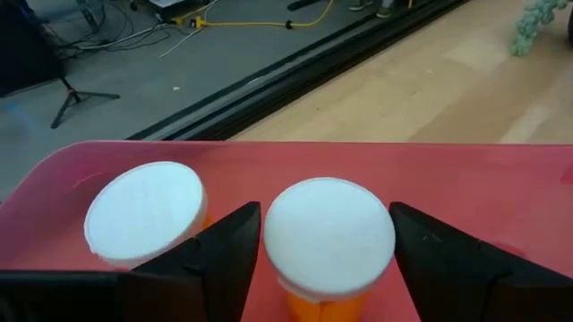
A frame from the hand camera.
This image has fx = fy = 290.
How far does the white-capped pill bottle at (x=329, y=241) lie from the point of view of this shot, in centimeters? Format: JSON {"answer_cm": 9}
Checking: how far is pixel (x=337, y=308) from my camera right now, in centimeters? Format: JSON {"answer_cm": 10}
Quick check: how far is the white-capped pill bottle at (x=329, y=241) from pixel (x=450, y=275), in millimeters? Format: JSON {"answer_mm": 37}
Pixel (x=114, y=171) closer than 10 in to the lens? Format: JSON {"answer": true}
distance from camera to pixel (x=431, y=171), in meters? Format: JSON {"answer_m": 0.14}
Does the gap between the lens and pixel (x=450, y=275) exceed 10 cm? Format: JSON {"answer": false}
